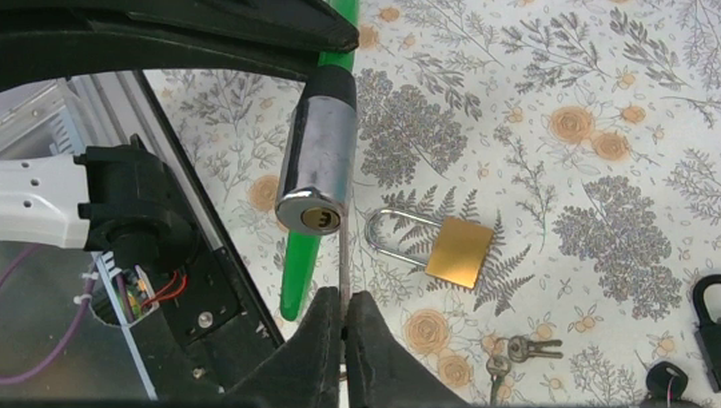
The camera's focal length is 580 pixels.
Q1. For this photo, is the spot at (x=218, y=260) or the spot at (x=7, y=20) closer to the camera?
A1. The spot at (x=7, y=20)

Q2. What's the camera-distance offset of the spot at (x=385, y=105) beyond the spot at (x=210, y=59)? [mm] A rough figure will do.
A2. Approximately 400mm

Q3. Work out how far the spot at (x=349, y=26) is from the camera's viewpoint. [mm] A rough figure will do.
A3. Approximately 208mm

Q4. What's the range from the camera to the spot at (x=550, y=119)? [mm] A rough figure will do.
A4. Approximately 558mm

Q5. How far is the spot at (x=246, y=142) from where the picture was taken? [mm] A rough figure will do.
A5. Approximately 622mm

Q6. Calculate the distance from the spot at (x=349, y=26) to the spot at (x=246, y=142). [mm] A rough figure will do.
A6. Approximately 431mm

